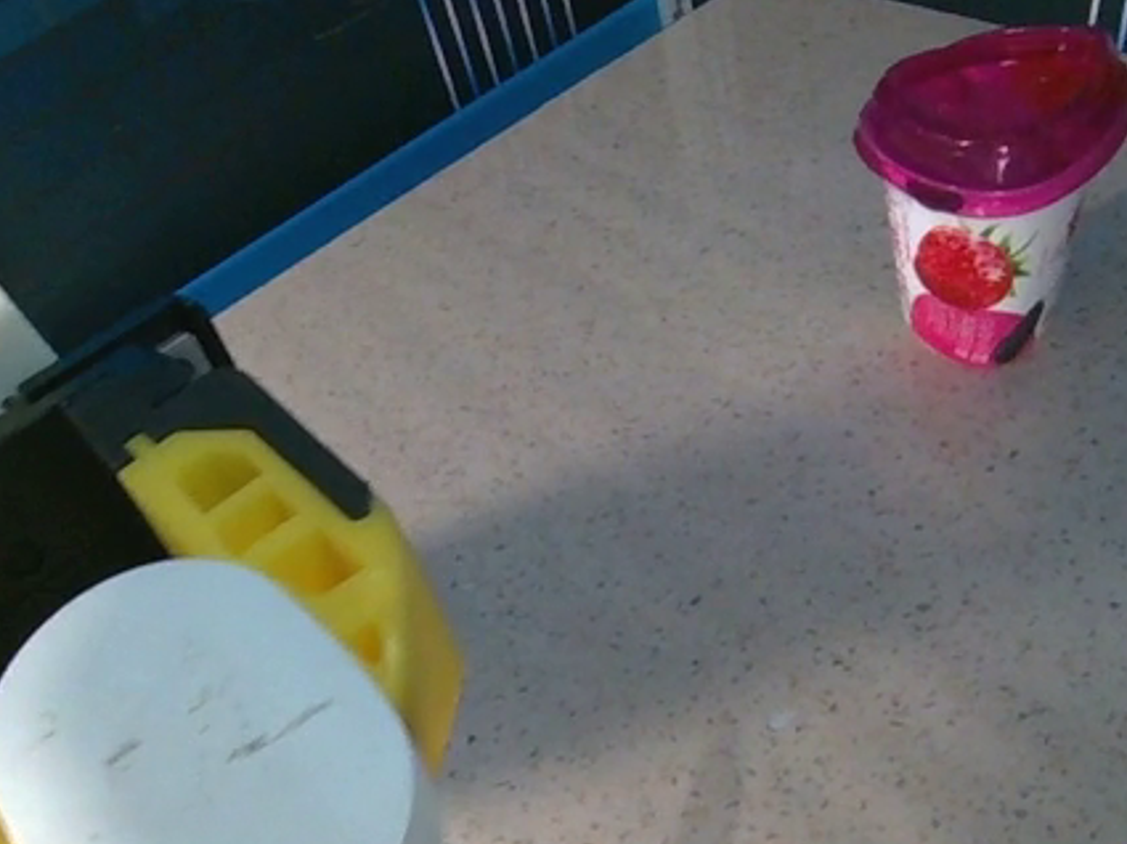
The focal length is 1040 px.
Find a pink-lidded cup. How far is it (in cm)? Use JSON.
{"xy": [990, 134], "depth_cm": 37.3}
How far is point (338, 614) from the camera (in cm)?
13.6
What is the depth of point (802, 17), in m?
0.69
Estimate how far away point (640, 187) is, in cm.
61.5
